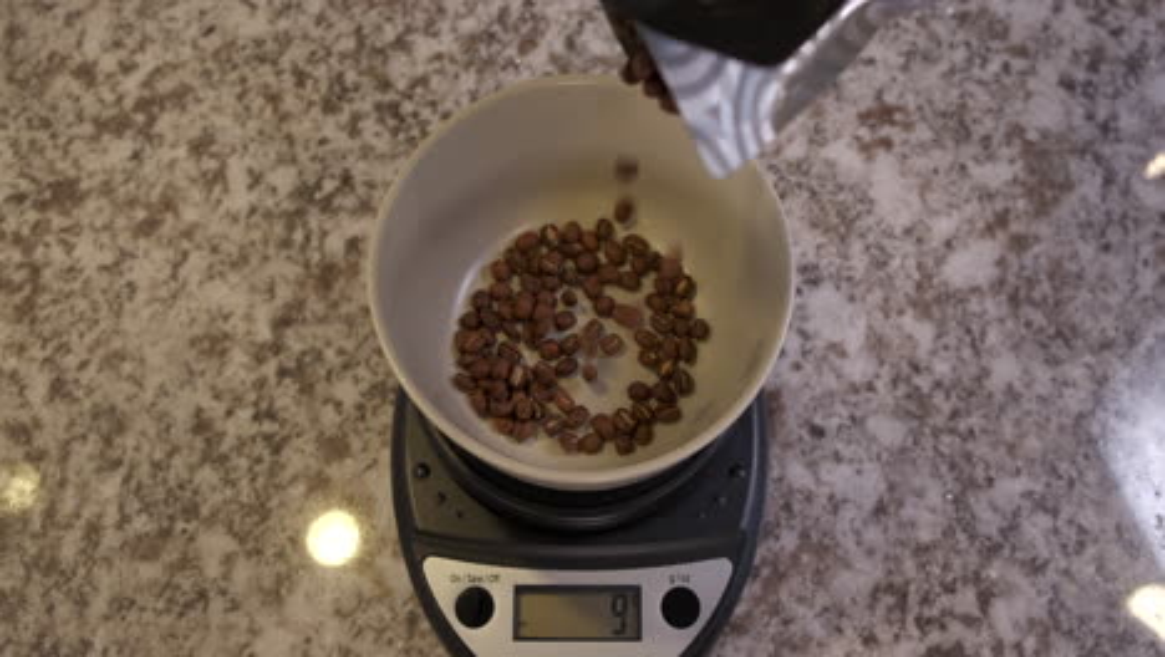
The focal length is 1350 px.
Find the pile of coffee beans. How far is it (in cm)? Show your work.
Location: (566, 344)
Opposite edges: (469, 399), (685, 272)
Size in pixels = sqrt((685 - 469)^2 + (399 - 272)^2) = 251 px
Actual size: about 9.2 cm
Depth = focal length * actual size / size in pixels = 1350 * 9.2 / 251 = 49.5 cm
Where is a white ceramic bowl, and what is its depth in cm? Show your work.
Location: (578, 182)
Opposite edges: (384, 202), (787, 322)
Size in pixels = sqrt((787 - 384)^2 + (322 - 202)^2) = 420 px
Actual size: about 14.4 cm
Depth = focal length * actual size / size in pixels = 1350 * 14.4 / 420 = 46.3 cm
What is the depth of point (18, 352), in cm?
48.8
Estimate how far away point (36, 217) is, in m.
0.51
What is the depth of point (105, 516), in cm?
46.6
